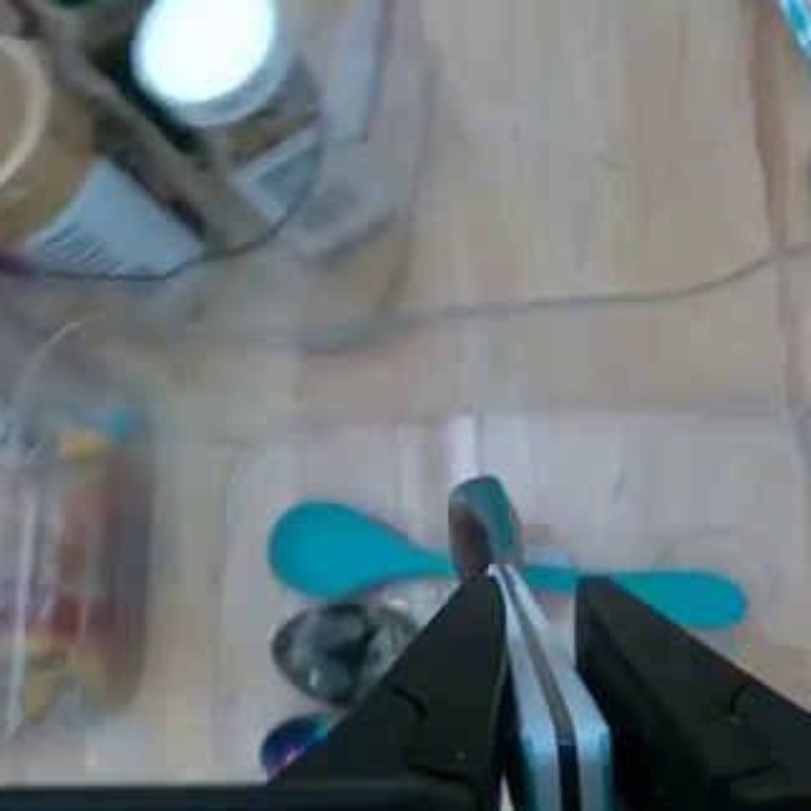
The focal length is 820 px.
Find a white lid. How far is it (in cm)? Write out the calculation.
Pixel: (210, 54)
Endpoints: (132, 64), (293, 64)
Size in the image = 293 - 132 = 161 px
Physical size ≈ 4.8 cm
Distance = focal length * physical size / size in the image = 820 * 4.8 / 161 = 24.4 cm
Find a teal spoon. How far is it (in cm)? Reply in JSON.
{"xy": [338, 552], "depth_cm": 30.7}
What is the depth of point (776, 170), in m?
0.308
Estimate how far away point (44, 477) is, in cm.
30.1
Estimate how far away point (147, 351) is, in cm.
35.2
